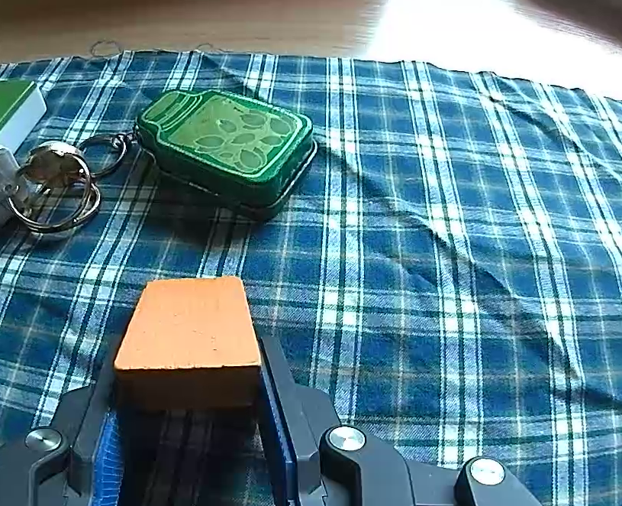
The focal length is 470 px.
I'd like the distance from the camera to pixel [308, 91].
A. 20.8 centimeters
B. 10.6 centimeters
A. 20.8 centimeters
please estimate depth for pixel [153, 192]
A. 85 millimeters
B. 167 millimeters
B. 167 millimeters
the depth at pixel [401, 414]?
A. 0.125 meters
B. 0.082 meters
A. 0.125 meters
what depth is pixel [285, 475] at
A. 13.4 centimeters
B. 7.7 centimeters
B. 7.7 centimeters
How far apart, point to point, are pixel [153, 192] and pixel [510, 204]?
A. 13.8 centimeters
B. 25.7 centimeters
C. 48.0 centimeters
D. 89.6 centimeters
A. 13.8 centimeters
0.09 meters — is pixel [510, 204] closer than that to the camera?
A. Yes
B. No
B. No
